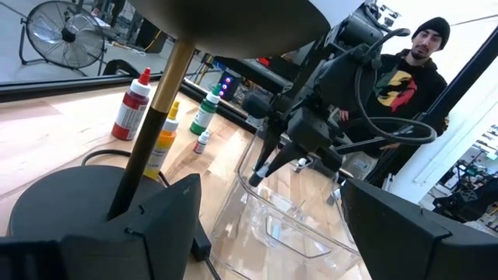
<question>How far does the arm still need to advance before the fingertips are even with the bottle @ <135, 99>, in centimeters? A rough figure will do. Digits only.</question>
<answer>29</answer>
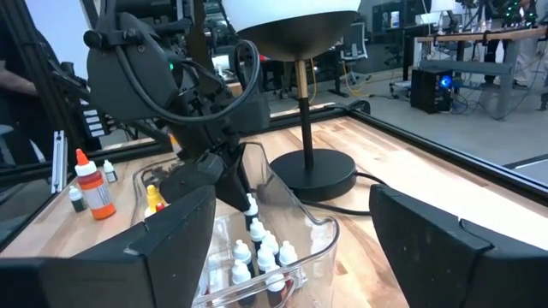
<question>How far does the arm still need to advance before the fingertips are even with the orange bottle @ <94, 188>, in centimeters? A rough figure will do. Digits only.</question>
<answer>30</answer>
